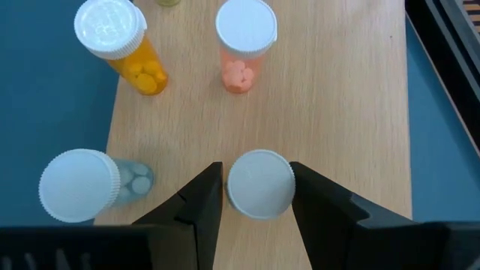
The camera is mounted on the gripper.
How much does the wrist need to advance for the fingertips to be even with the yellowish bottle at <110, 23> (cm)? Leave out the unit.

1.3

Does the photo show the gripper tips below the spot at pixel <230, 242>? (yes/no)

No.

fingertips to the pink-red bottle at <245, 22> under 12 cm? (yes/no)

Yes.

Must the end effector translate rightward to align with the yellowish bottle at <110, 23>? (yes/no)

No.

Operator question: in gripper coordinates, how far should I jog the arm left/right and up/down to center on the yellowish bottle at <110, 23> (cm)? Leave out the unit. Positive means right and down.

[-6.1, -6.5]

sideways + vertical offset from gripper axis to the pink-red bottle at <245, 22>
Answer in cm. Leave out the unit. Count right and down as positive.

[-0.6, -6.6]

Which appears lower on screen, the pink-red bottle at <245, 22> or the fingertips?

The fingertips.

